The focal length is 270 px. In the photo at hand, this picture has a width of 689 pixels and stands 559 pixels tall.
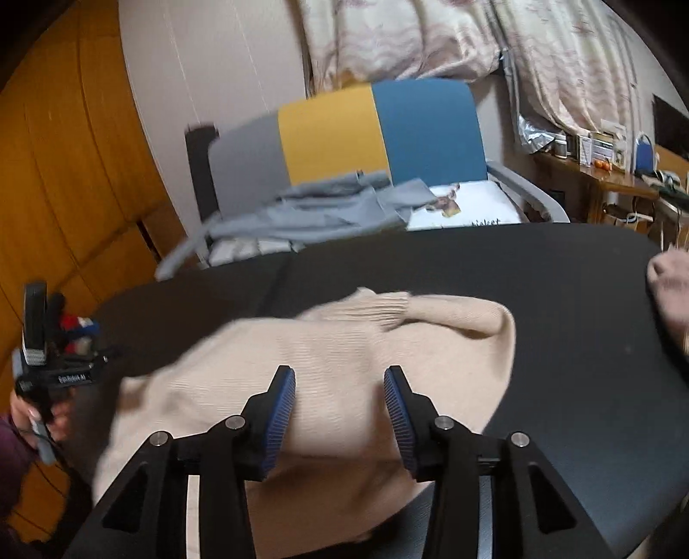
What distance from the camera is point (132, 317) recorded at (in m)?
0.541

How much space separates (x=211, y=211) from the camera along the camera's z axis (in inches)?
45.20

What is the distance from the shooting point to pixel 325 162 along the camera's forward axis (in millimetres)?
889

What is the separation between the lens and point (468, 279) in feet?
1.144

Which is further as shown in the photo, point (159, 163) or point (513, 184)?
point (159, 163)

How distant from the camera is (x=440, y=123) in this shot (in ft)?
2.468

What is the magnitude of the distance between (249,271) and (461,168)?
0.814 m

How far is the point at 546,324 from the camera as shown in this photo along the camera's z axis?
251 mm

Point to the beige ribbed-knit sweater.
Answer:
(345,357)

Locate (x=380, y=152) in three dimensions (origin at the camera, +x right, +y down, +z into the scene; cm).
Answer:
(14.6, -52.9, 84.0)

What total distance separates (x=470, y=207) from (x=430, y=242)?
0.362 metres

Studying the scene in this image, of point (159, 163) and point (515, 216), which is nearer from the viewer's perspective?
point (515, 216)

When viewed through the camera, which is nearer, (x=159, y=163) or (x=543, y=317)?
(x=543, y=317)

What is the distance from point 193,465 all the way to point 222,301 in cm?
44.7

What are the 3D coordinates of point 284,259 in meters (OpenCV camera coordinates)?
(-0.112, -0.083, 0.532)

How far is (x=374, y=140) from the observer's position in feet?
2.703

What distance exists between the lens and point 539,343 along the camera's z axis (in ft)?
0.773

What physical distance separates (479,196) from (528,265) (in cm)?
47.3
